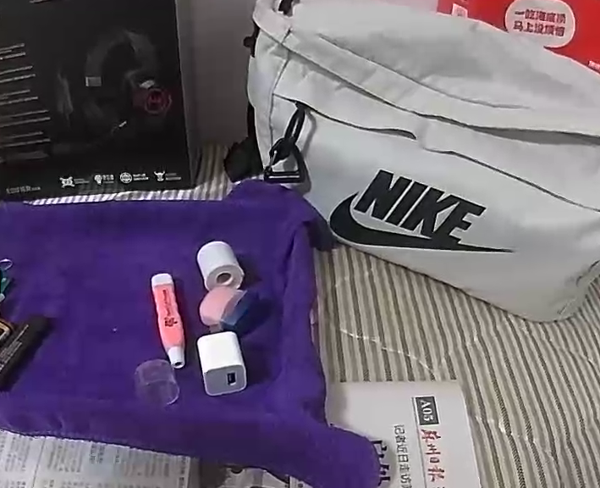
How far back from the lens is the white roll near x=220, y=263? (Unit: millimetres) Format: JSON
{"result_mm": 377}
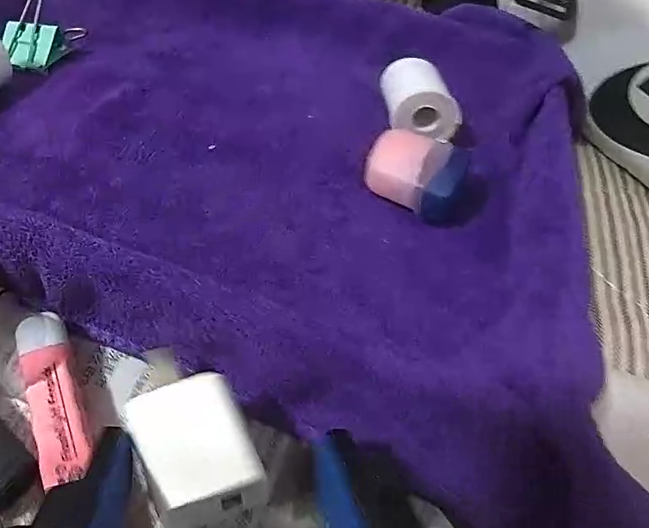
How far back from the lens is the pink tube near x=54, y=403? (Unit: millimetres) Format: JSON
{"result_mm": 119}
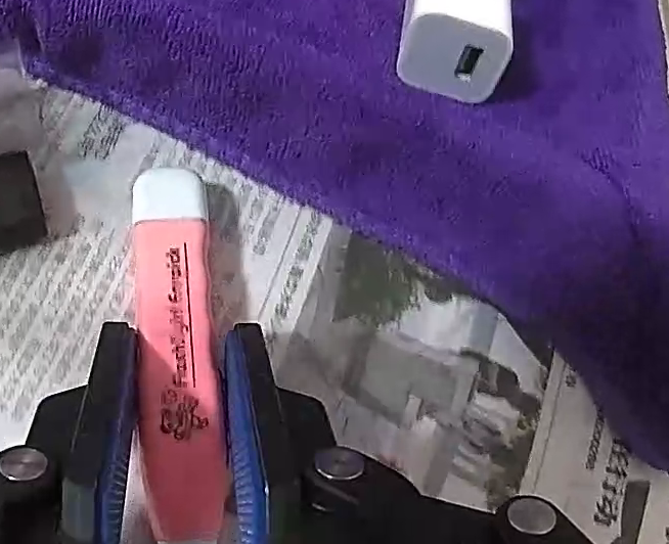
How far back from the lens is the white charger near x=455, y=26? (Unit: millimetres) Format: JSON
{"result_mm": 140}
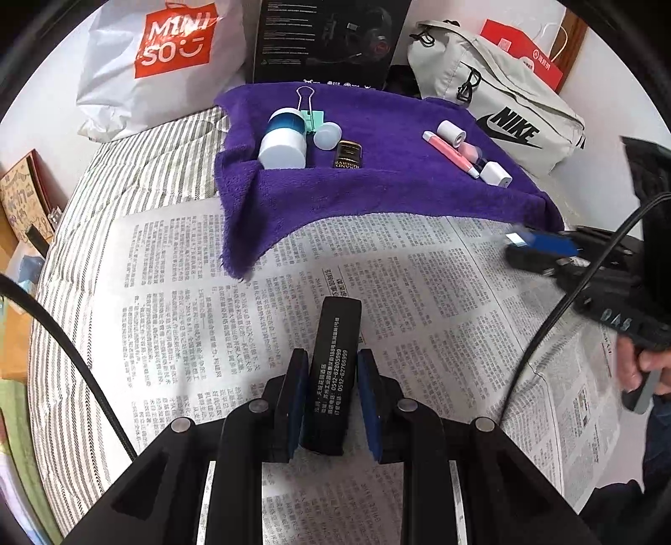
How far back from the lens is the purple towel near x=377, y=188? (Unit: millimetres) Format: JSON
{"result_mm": 161}
